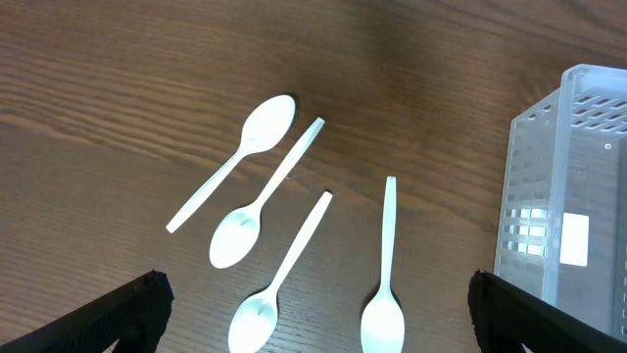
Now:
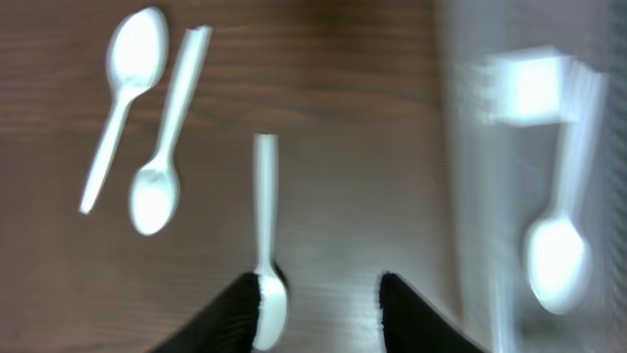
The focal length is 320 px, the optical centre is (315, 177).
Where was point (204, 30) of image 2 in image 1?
[322, 121]
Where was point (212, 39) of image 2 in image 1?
[322, 129]
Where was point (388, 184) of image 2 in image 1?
[434, 278]
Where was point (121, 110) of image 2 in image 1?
[238, 159]
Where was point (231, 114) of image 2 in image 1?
[323, 187]
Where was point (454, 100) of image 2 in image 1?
[497, 225]
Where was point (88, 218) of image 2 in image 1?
[169, 237]
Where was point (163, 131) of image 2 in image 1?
[262, 185]
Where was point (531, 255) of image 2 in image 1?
out of view
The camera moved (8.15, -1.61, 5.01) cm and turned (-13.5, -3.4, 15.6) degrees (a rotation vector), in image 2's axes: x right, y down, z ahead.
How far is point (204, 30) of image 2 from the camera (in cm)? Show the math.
Same point in image 1: (322, 121)
Lens distortion: small
Corrected for the turn = (322, 121) rotated by (13.5, 3.4, -15.6) degrees = (315, 37)
Disparity in x = 315 - 204 = 111 px
Pixels from centre = 315 - 315 = 0 px
Depth = (focal length * move right - pixels from centre * move ahead) / disparity = (320 * 8.15 - 0 * 5.01) / 111 = (2608 - 0) / 111 = 2608 / 111 = 23.5 cm
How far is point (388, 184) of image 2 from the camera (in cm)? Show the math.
Same point in image 1: (434, 278)
Lens distortion: small
Corrected for the turn = (434, 278) rotated by (13.5, 3.4, -15.6) degrees = (464, 164)
Disparity in x = 464 - 388 = 76 px
Pixels from centre = 464 - 315 = 149 px
Depth = (focal length * move right - pixels from centre * move ahead) / disparity = (320 * 8.15 - 149 * 5.01) / 76 = (2608 - 746.49) / 76 = 1861.51 / 76 = 24.5 cm
